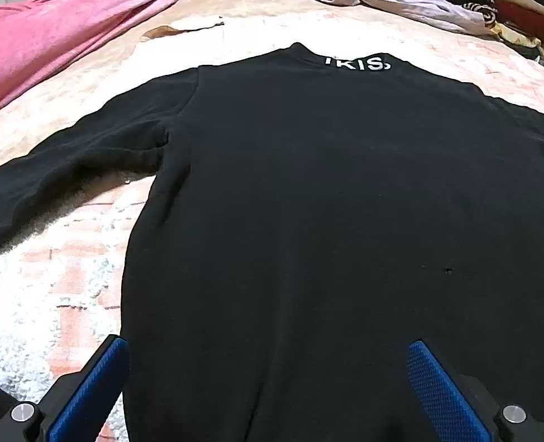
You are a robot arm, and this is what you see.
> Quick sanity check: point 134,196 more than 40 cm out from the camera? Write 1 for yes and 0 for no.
0
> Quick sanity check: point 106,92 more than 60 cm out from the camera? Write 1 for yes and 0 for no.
0
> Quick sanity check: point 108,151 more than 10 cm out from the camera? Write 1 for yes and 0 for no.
1
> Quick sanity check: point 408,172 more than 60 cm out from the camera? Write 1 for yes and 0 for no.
0
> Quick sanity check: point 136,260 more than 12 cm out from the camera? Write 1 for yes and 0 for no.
1
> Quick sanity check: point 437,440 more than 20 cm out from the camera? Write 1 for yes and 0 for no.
0
